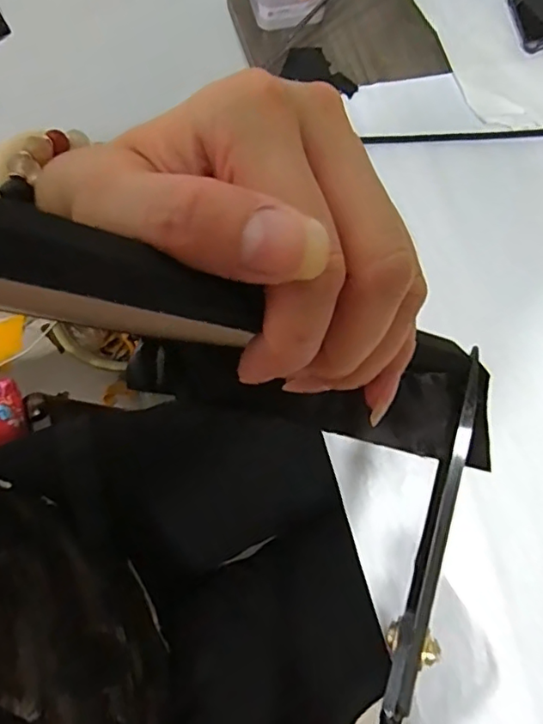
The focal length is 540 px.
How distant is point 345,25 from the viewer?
0.517m

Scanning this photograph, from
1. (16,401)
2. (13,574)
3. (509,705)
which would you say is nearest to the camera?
(13,574)

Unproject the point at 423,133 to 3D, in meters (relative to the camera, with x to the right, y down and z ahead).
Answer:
(0.142, -0.216, 0.490)

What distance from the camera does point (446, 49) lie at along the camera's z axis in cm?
51.5

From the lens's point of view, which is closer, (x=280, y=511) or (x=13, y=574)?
(x=13, y=574)

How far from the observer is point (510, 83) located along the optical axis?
516 millimetres

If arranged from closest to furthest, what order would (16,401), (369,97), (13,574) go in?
(13,574) < (369,97) < (16,401)

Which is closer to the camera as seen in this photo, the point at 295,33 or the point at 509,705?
the point at 509,705

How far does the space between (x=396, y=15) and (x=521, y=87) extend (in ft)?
0.481

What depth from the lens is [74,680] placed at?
0.292 metres

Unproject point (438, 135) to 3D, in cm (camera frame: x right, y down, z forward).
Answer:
(15.7, -21.4, 49.2)

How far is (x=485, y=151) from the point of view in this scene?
0.488m

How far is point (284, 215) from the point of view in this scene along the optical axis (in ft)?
0.349

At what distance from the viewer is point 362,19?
52.0cm

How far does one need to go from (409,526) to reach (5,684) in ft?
0.916

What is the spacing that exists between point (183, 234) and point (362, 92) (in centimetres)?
46.7

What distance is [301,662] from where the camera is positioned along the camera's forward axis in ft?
1.686

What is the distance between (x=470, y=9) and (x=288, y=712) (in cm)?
68.9

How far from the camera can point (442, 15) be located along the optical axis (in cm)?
52.1

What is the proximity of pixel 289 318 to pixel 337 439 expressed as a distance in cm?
32.6

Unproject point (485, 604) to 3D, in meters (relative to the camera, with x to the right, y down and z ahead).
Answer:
(0.148, 0.165, 0.407)

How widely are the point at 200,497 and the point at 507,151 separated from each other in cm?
42.3

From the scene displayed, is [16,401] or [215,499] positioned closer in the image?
[215,499]
